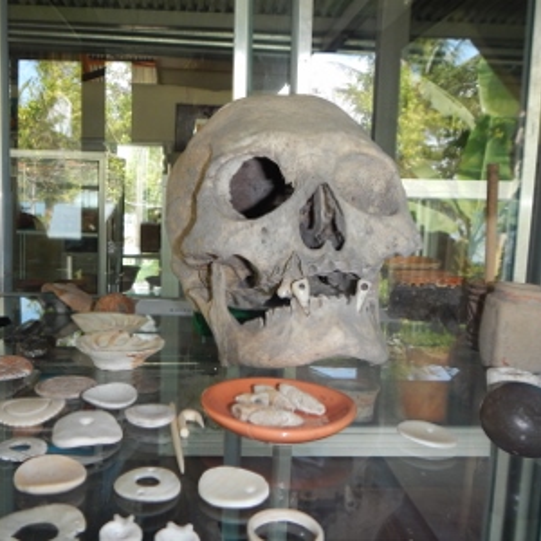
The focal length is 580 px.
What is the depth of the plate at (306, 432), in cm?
25.7
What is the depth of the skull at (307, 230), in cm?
39.3
